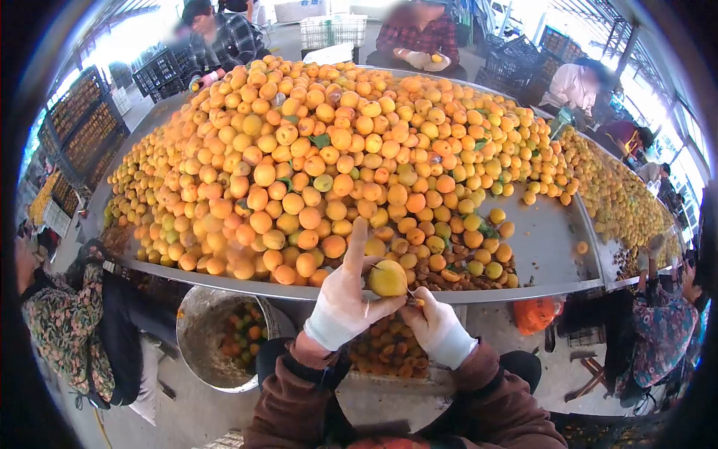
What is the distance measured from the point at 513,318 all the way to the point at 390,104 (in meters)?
0.948

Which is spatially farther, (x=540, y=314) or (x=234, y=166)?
(x=540, y=314)

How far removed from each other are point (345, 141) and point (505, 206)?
53.1 cm

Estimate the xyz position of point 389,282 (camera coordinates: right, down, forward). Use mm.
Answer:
(28, 55, 292)

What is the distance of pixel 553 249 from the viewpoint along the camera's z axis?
1.731 ft

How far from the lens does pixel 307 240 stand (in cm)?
45.3

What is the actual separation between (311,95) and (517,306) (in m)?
1.059

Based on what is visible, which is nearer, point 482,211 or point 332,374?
point 332,374

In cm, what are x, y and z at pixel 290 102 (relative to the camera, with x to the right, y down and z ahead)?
(-16.4, -29.0, 40.8)

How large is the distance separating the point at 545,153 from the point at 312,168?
2.507 feet

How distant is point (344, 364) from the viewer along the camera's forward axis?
12.84 inches

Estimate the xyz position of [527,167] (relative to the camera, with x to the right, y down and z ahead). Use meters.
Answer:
(0.538, -0.242, 0.612)

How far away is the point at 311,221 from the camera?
45.4 centimetres

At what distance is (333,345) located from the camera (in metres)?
0.268

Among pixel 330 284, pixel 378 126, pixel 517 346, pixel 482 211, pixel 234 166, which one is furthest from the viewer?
pixel 517 346

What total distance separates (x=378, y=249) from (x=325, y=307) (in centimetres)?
24.7

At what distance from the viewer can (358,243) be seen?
10.39 inches

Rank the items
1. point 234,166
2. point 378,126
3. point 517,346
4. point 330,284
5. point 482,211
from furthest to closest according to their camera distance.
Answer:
point 517,346, point 482,211, point 378,126, point 234,166, point 330,284

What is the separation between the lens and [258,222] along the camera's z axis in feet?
1.391

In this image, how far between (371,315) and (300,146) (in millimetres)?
361

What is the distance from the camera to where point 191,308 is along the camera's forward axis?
20.06 inches

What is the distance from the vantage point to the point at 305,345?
276 mm

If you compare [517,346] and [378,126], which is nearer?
[378,126]
